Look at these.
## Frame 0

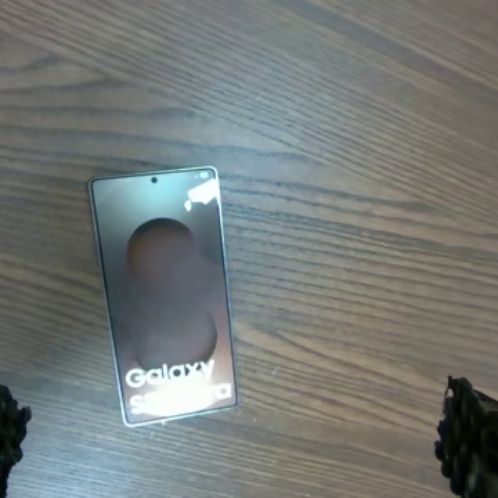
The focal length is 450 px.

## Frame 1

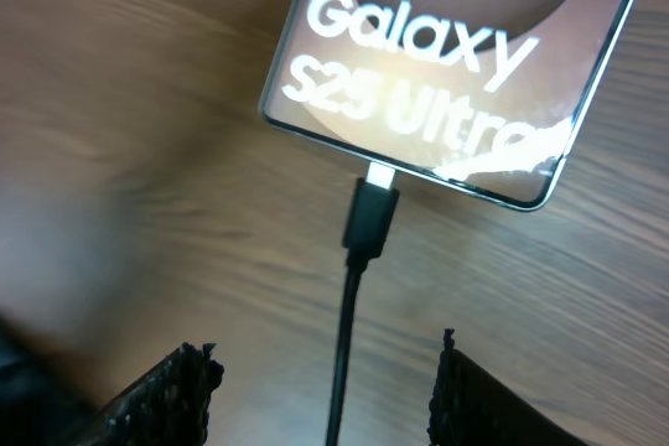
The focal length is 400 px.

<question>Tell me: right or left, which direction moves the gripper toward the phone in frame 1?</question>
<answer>right</answer>
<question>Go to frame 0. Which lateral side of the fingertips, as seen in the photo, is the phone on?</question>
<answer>left</answer>
